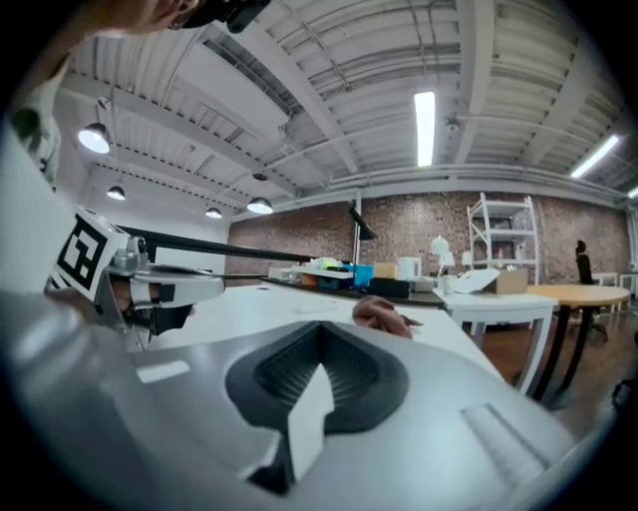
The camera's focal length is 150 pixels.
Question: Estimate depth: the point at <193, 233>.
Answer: 4.49 metres

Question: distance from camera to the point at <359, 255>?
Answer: 3.02 metres

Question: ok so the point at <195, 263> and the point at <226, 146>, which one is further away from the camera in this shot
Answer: the point at <195, 263>

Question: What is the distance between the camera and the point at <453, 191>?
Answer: 2.19 metres

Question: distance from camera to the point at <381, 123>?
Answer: 1.76 metres

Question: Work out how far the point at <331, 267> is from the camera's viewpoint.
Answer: 0.92 metres

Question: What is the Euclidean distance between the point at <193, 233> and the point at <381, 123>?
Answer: 6.26 metres

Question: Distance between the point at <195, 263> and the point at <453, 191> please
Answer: 7.93 metres

